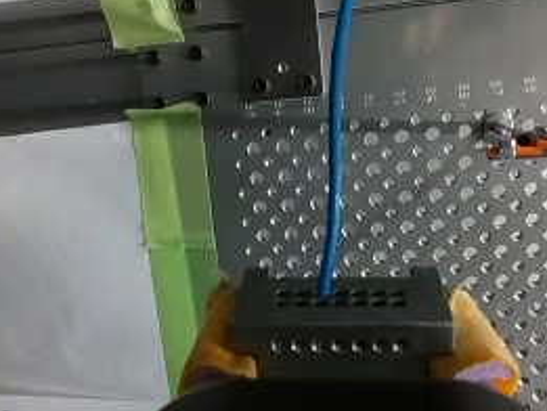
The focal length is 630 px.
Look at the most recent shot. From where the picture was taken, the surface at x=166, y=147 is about 44 centimetres away.
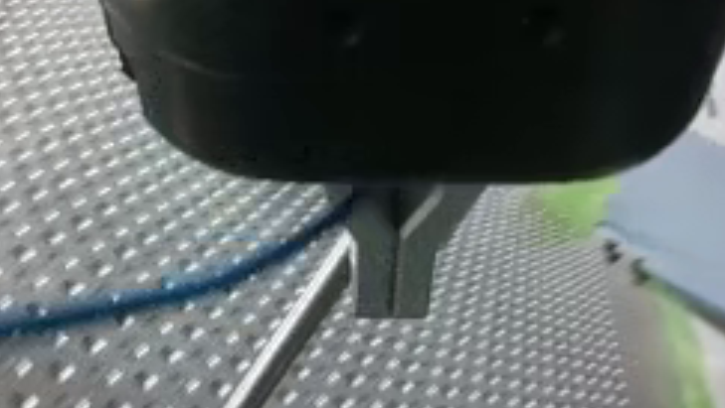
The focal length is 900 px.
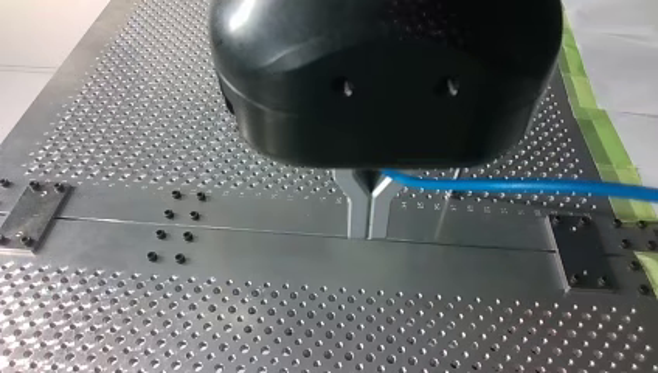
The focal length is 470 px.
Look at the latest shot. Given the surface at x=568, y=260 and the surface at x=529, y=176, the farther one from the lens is the surface at x=529, y=176.
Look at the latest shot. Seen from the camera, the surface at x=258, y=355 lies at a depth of 45 centimetres.
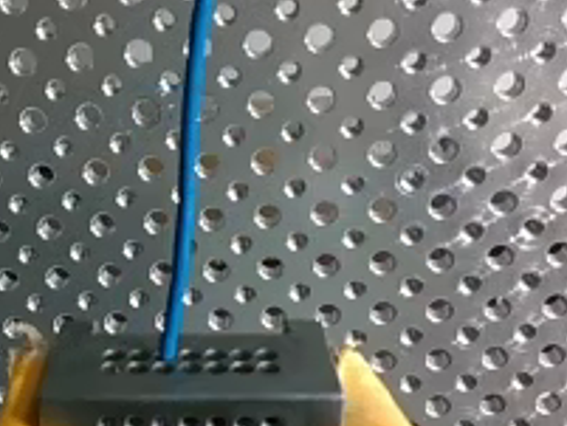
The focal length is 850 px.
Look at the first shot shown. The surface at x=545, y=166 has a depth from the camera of 39 centimetres.
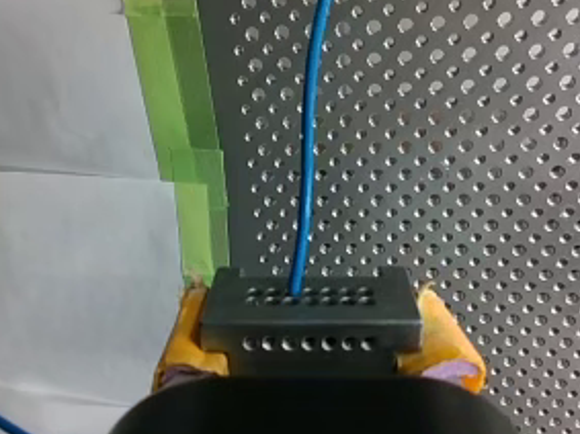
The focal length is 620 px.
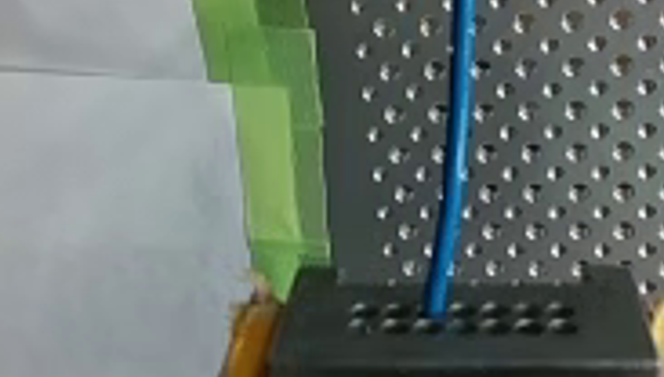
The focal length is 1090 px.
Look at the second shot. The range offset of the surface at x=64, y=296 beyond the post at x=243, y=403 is 8 centimetres.
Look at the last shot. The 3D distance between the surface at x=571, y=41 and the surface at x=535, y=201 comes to 8 centimetres.
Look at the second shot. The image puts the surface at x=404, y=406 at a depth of 36 centimetres.
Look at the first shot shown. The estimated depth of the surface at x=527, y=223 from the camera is 40 centimetres.
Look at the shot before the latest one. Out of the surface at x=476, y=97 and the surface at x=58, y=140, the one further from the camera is the surface at x=58, y=140.
